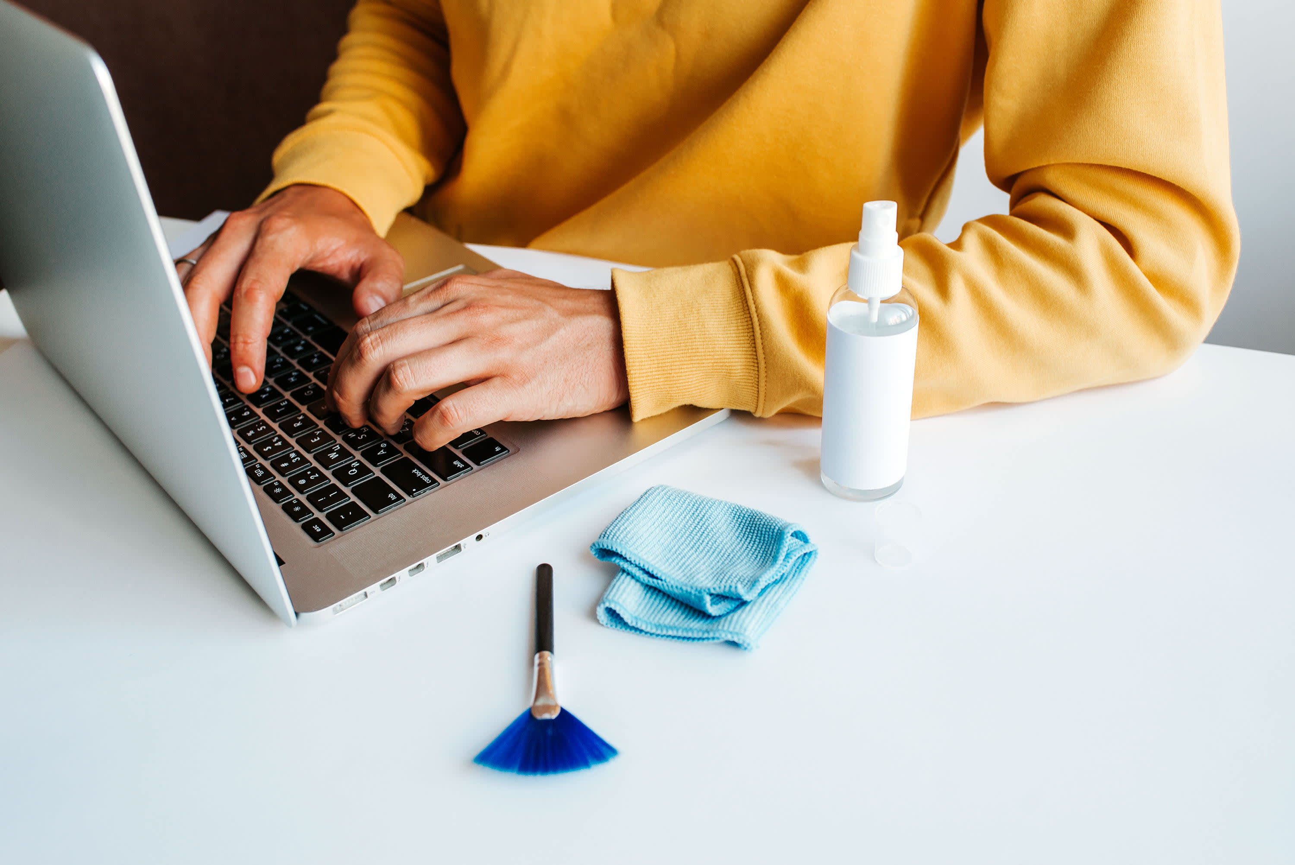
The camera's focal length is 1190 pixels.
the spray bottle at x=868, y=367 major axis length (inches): 5.3
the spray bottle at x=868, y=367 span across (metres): 0.039
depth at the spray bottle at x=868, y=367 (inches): 20.8
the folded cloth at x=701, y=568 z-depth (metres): 0.511
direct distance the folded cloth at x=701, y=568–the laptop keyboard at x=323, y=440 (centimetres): 21.5
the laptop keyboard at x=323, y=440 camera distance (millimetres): 603
